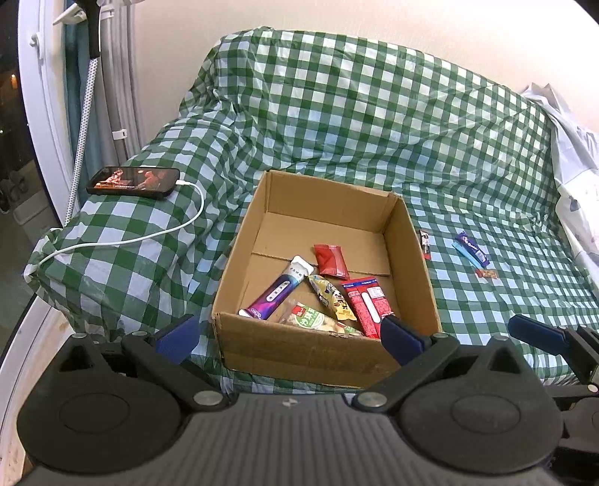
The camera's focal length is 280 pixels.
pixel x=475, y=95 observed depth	63.1 centimeters
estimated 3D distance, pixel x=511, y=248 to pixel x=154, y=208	90.8 centimeters
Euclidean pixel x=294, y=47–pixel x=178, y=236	61.0 centimeters
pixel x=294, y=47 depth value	62.1 centimeters
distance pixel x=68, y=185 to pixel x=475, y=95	149.7 centimeters
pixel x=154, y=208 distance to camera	37.7 centimeters
